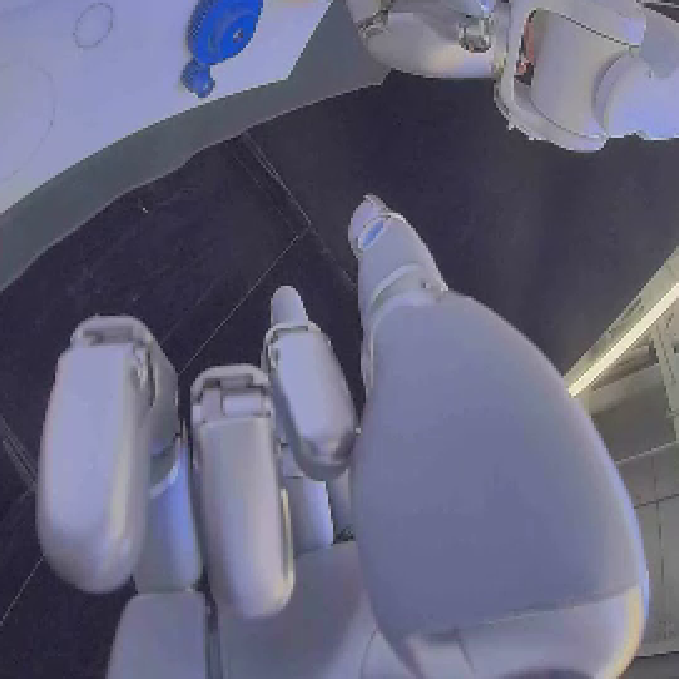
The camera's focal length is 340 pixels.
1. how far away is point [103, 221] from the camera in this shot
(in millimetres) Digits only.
621
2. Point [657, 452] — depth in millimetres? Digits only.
1875
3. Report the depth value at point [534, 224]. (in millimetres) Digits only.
923
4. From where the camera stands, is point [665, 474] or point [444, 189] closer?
point [444, 189]
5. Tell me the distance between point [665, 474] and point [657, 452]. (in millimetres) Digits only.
168
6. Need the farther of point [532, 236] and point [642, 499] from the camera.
point [642, 499]
